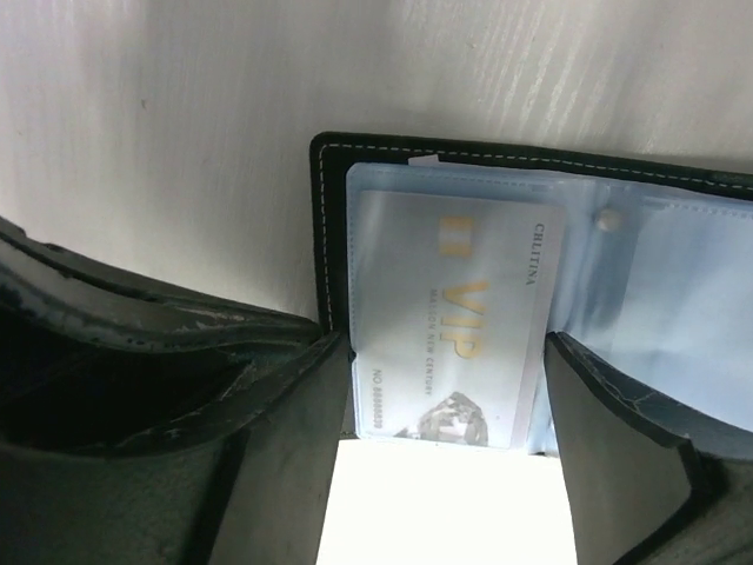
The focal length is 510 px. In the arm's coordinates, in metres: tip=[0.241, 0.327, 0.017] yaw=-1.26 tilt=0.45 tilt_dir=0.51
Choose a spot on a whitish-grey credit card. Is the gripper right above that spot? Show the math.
Whitish-grey credit card: pixel (454, 258)
Where the gripper would land: (445, 338)
Gap right in the picture: about 0.003 m
Gap up in the picture: about 0.025 m
Picture right, in the arm's axes = (cos(yaw), sin(yaw)) = (cos(-1.26), sin(-1.26)) = (0.306, -0.952)
Picture up, in the arm's axes = (-sin(yaw), cos(yaw)) = (0.952, 0.306)
Move = gap right * picture right + gap up * picture up = 0.003 * (0.306, -0.952) + 0.025 * (0.952, 0.306) = (0.025, 0.005) m
Goal = tip + move = (0.241, 0.327) + (0.025, 0.005) = (0.266, 0.332) m
Distance to move = sqrt(0.025^2 + 0.005^2) = 0.025 m
Lined up (within 0.02 m)? 0.025 >= 0.02, so no
